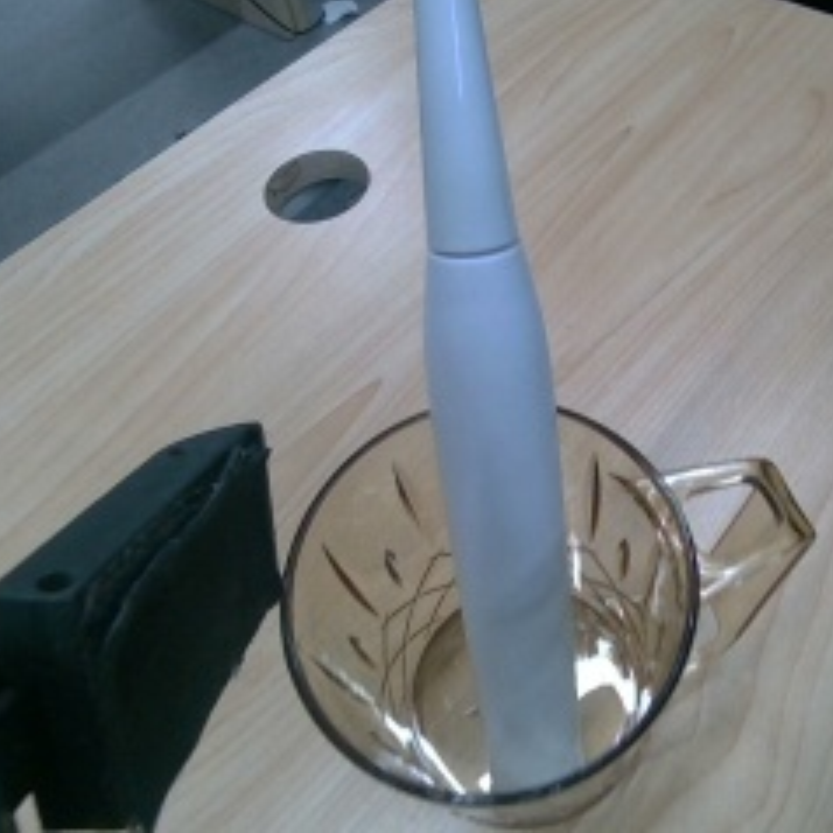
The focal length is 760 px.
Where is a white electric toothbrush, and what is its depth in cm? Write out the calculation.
Pixel: (488, 379)
Edge pixels: (432, 397), (550, 380)
Apparent size = √((550 − 432)² + (397 − 380)²) = 119 px
Real size ≈ 2.1 cm
Depth = focal length × real size / apparent size = 760 × 2.1 / 119 = 13.4 cm
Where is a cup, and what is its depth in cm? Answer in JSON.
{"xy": [372, 603], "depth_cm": 17.4}
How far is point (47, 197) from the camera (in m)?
1.25
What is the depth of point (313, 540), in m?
0.15
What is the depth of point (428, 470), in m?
0.17
